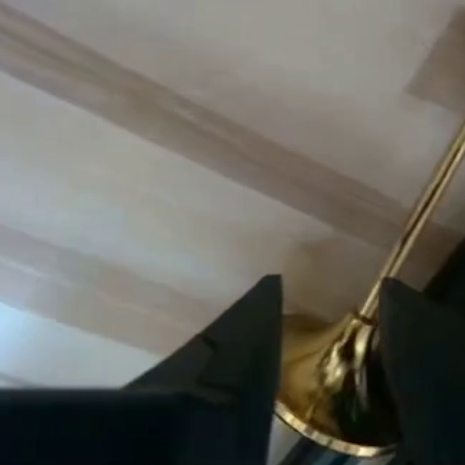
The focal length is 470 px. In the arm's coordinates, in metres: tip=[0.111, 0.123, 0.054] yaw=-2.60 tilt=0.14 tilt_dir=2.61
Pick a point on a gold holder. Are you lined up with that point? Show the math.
Gold holder: at (333, 406)
Spot straight below the gripper: (302, 177)
Offset right in the image ≈ 0.009 m
Offset up in the image ≈ -0.076 m
Image right, in the arm's axes = (cos(yaw), sin(yaw)) = (cos(-2.60), sin(-2.60)) = (-0.857, -0.516)
Image up, in the arm's axes = (-sin(yaw), cos(yaw)) = (0.516, -0.857)
Move = offset right × image right + offset up × image up = 0.009 × (-0.857, -0.516) + (-0.076) × (0.516, -0.857) = (-0.047, 0.060) m
New position = tip + move = (0.111, 0.123) + (-0.047, 0.060) = (0.064, 0.183) m
Length of the move = √((-0.047)² + 0.060²) = 0.076 m
Lined up (within 0.02 m)? 0.076 ≥ 0.02, so no
